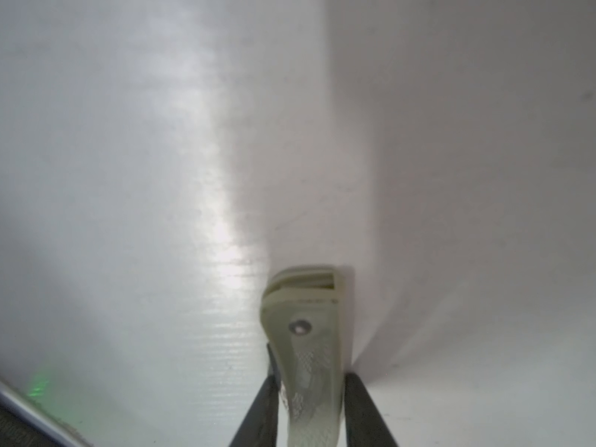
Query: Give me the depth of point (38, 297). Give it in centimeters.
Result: approx. 7cm
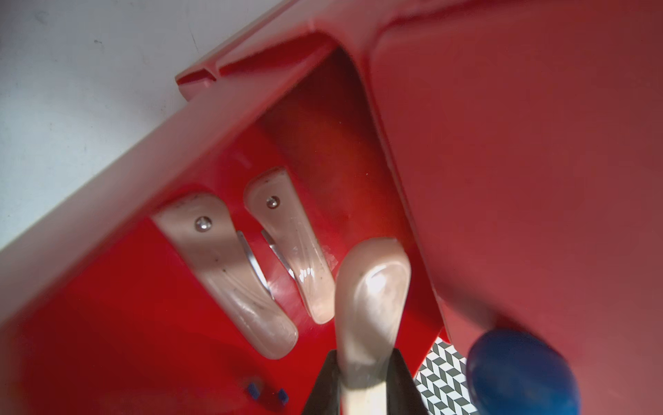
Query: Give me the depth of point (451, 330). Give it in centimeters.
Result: approx. 12cm
